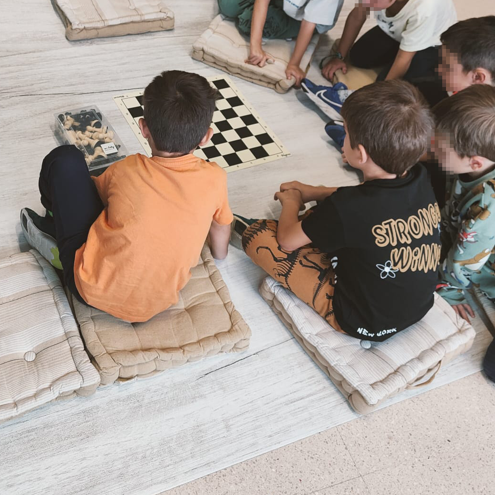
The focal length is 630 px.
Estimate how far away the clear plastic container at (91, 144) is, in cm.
218.8
